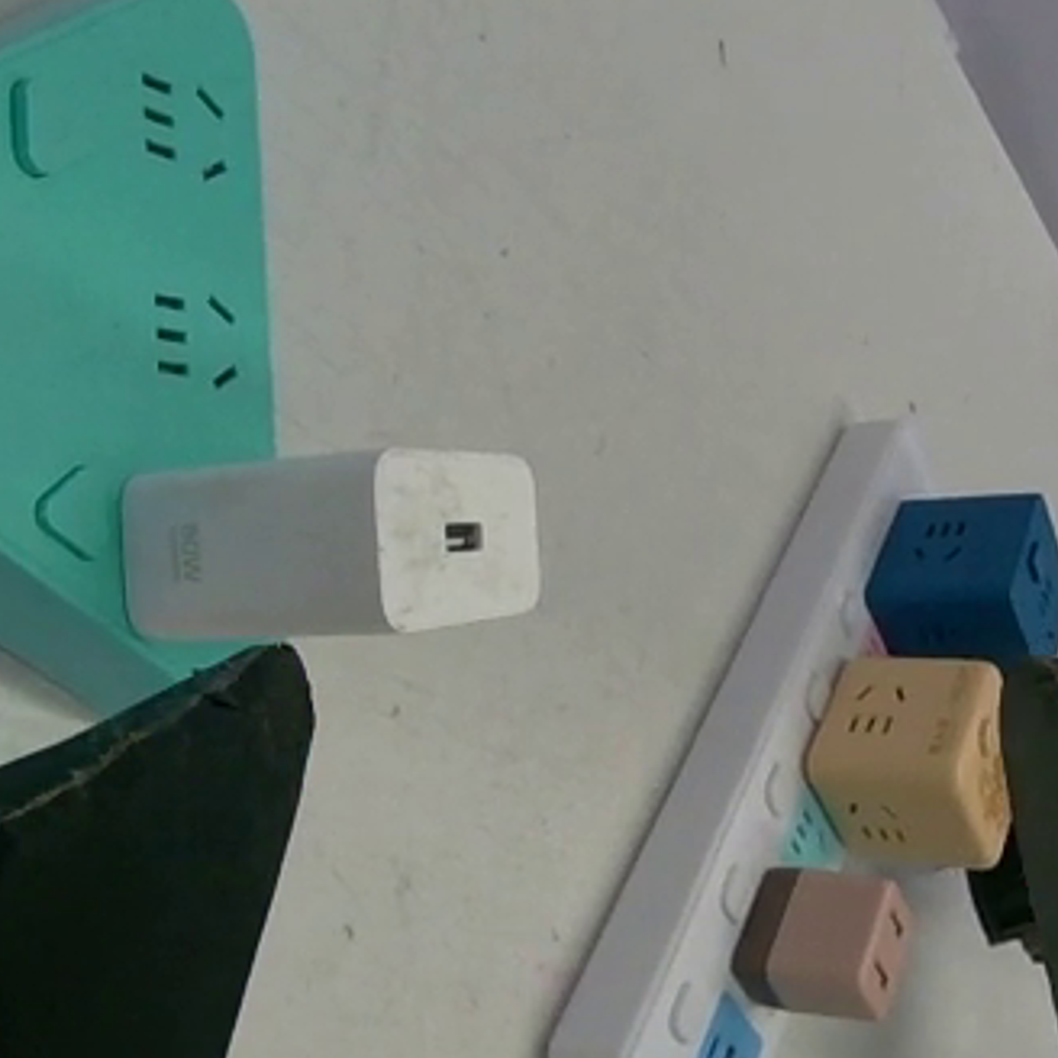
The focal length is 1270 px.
Q1. will need to grip the white charger plug at pixel (391, 540), how wide is it
Answer in mm. Number only.
A1. 29

Q2. real length of the white charger plug at pixel (391, 540) (mm)? Number only.
A2. 75

Q3. Find which of the white power strip at pixel (659, 1049) and the white charger plug at pixel (391, 540) lies farther from the camera.
A3. white power strip

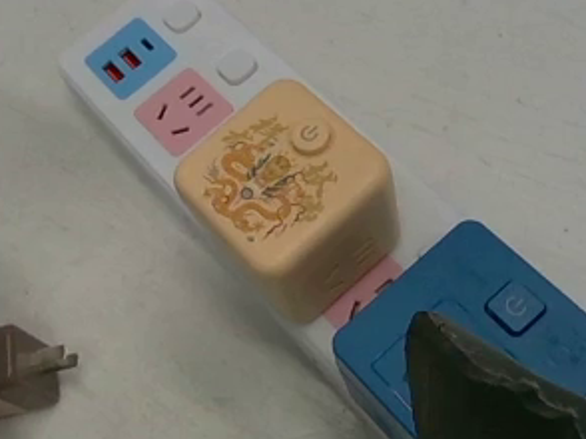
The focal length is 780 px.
Q4. will need to grip the smooth beige cube at pixel (288, 182), how wide is it
Answer in mm. Number only.
A4. 72

Q5. Find which of the white power strip at pixel (202, 62) and the smooth beige cube at pixel (288, 182) lies farther from the camera.
A5. white power strip

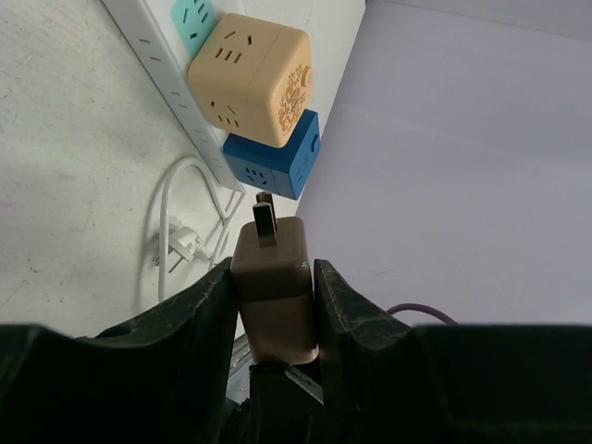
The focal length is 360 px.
Q6. will need to grip the plug at pixel (270, 267), how wide is it
Answer in mm. Number only.
A6. 26

Q7. Find which of the blue cube at pixel (276, 170) and the power strip at pixel (144, 22) lies farther from the camera.
A7. blue cube

